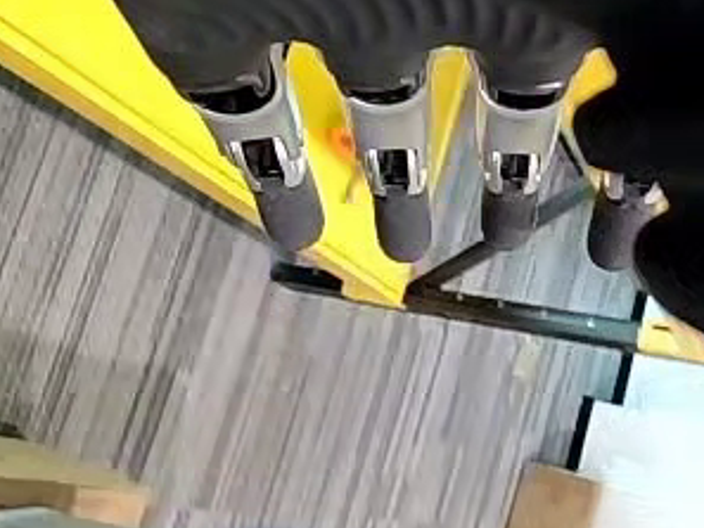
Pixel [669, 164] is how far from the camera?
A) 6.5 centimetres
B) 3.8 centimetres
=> A
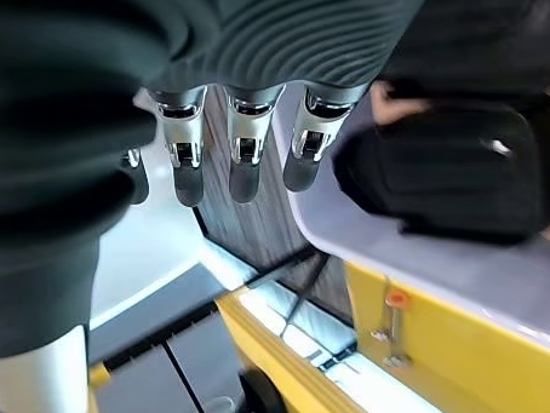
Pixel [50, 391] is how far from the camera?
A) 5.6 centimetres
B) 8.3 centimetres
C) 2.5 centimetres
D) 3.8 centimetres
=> A
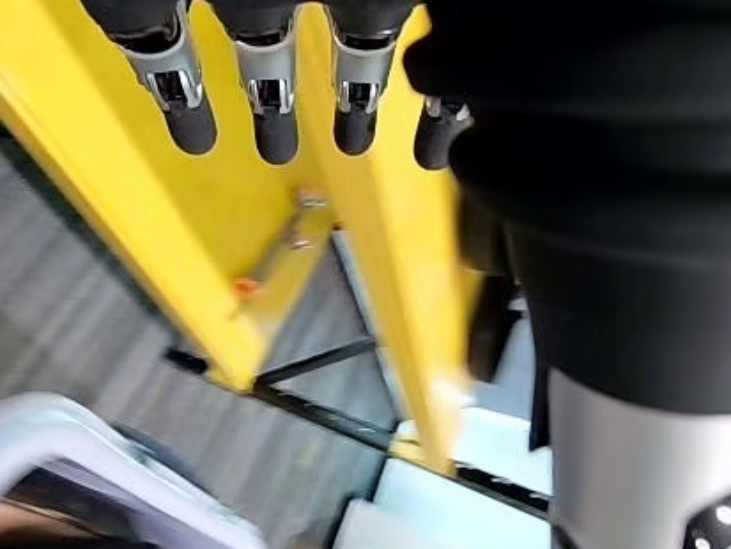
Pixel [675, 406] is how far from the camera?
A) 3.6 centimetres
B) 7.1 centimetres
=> B
